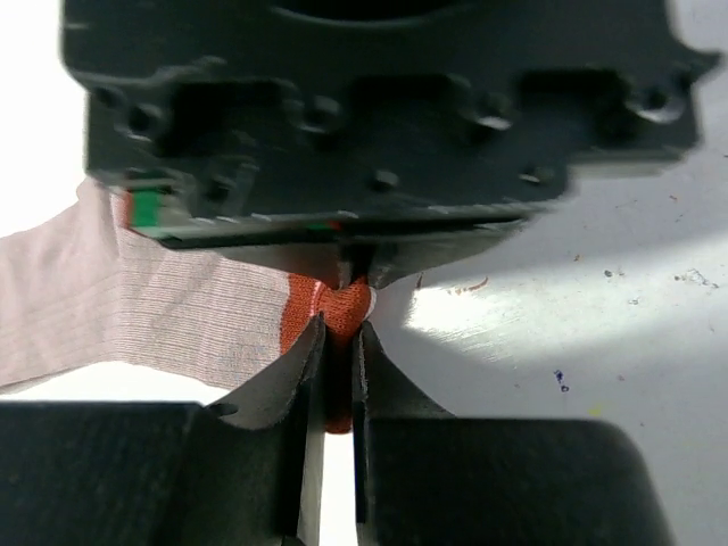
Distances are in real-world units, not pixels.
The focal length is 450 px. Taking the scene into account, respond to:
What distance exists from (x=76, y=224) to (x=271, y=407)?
0.20 m

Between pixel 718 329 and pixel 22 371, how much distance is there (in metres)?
0.30

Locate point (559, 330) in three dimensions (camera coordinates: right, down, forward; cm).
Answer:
(5.7, 1.6, 12.9)

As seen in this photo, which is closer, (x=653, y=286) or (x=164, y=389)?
(x=653, y=286)

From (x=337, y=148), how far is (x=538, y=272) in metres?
0.10

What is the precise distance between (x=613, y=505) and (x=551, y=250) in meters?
0.11

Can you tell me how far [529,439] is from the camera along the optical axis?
0.03 metres

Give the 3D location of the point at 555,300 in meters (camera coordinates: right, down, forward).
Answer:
(0.056, 0.007, 0.130)

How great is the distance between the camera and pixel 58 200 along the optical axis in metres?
0.23

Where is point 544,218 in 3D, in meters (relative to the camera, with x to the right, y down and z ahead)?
(0.054, -0.017, 0.132)

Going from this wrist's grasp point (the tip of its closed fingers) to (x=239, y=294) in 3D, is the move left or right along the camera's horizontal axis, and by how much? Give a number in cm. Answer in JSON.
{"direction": "left", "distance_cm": 4.3}

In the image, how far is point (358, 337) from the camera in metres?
0.12

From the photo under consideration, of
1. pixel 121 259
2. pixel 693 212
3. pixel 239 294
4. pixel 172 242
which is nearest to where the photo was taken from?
pixel 172 242

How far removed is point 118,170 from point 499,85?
4.7cm

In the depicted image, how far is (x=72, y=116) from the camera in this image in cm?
22.8

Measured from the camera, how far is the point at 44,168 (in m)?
0.23

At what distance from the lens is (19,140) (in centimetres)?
24.5

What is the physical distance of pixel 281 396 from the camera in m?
0.08

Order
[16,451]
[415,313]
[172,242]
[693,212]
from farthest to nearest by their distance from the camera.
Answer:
[415,313] → [693,212] → [172,242] → [16,451]

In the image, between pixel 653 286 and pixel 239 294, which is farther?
pixel 239 294

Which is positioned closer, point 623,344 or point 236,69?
point 236,69

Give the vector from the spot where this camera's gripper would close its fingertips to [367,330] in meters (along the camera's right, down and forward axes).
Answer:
(0.008, -0.002, -0.019)

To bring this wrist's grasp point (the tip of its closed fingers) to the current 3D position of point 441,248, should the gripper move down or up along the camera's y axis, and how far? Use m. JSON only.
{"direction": "up", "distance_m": 0.022}

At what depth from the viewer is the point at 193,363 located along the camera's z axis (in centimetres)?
18.4

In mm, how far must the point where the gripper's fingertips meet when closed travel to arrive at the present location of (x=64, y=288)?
162

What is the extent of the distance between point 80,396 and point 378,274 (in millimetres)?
185

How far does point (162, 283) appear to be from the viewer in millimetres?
194
